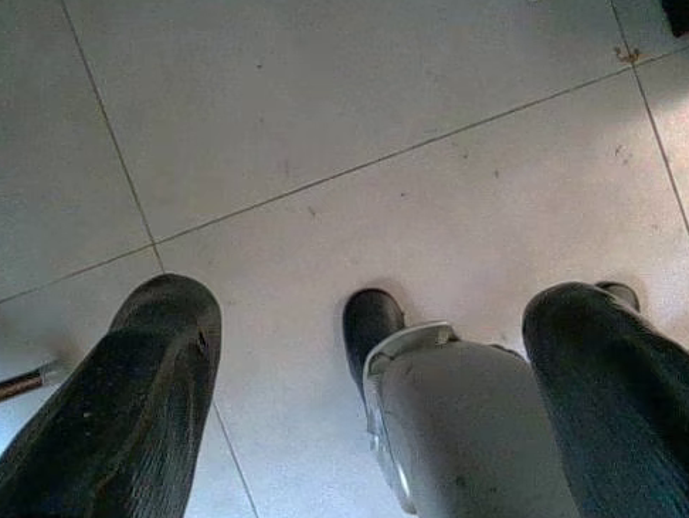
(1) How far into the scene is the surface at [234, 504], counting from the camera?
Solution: 63.9 centimeters.
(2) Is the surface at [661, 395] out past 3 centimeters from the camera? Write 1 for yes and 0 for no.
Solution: 1
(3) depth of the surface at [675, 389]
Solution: 6.8 centimeters.
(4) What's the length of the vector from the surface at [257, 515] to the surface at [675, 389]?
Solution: 64.8 centimeters.
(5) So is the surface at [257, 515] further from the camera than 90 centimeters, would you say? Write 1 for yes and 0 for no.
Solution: 0
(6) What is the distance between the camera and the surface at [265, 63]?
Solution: 62.4 centimeters.
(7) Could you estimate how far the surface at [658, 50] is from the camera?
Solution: 62.3 centimeters.
